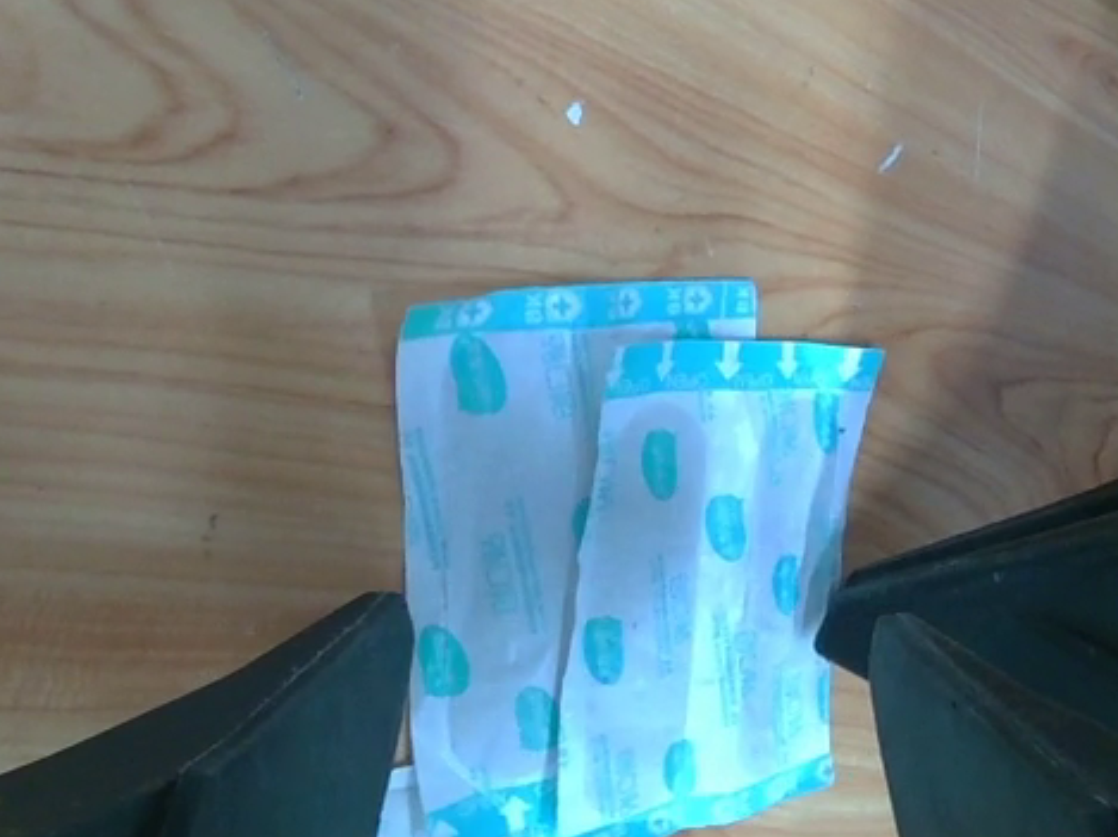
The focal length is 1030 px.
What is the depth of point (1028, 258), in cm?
20.9
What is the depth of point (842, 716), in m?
0.211
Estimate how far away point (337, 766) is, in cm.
11.6
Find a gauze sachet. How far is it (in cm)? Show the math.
Location: (692, 742)
Edge pixels: (685, 826), (742, 341)
Size in pixels = √((742 - 685)² + (826 - 341)²) = 488 px
Actual size ≈ 8.7 cm
Distance from the camera = focal length × actual size / size in pixels = 1030 × 8.7 / 488 = 18.4 cm
